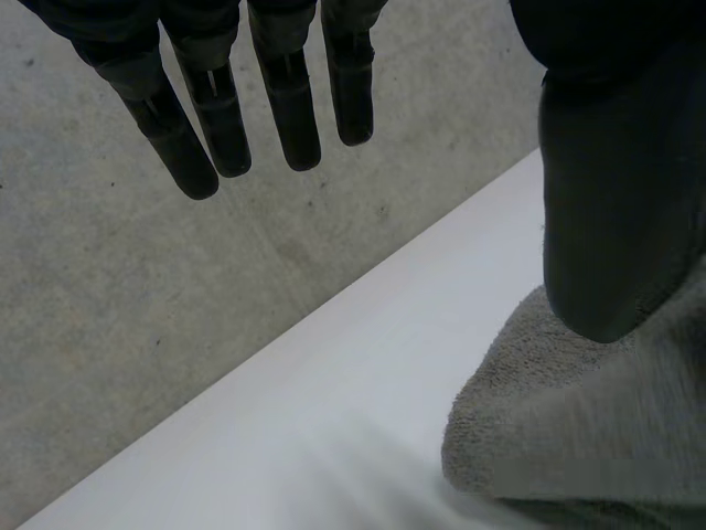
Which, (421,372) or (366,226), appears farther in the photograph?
(366,226)

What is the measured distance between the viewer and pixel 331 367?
507mm

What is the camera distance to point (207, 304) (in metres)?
0.648

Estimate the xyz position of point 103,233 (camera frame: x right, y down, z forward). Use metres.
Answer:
(-0.341, -0.048, 0.584)

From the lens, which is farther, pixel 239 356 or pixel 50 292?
pixel 239 356

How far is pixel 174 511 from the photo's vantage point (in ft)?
1.351

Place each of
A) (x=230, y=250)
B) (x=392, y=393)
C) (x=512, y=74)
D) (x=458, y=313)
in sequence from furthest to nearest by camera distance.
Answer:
(x=512, y=74) → (x=230, y=250) → (x=458, y=313) → (x=392, y=393)

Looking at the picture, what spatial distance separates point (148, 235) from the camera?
1.997ft

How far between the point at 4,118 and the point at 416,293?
0.563 meters

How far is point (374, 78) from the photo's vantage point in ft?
2.473

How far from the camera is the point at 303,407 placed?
17.91 inches

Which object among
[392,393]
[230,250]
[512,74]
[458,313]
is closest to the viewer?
[392,393]

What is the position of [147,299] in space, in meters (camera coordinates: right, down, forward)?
(-0.294, 0.044, 0.612)

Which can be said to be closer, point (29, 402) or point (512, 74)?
point (29, 402)

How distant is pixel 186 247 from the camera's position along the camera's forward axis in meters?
0.632

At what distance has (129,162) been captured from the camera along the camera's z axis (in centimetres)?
59.5

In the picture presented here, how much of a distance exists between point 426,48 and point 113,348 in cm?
72.8

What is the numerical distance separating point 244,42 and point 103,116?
23.4 centimetres

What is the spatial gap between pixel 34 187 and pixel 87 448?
0.355 m

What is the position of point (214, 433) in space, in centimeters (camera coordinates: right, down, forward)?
(-16.4, 19.4, 50.7)

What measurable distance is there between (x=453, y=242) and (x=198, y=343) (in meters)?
0.420

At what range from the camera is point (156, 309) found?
618mm

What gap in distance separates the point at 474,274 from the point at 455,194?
0.321 m
